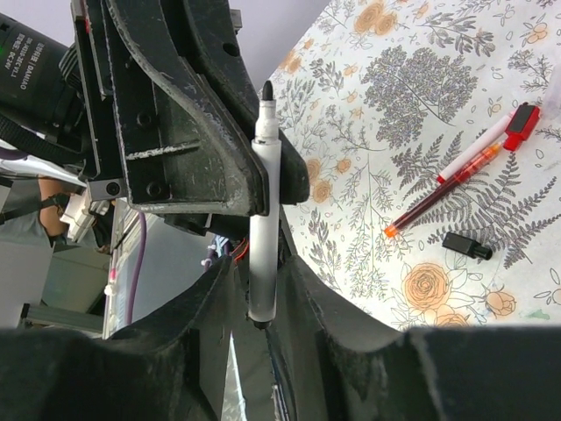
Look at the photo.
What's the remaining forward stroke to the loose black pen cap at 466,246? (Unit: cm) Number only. 8.1
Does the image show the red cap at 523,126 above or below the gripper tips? above
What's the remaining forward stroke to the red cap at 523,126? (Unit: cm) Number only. 14.7
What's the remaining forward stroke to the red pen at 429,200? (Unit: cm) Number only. 13.5
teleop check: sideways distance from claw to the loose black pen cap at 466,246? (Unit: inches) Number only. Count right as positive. +6.1
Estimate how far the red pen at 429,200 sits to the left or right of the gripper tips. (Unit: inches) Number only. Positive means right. +5.7
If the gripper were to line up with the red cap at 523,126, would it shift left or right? right
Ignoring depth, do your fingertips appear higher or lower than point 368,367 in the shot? higher
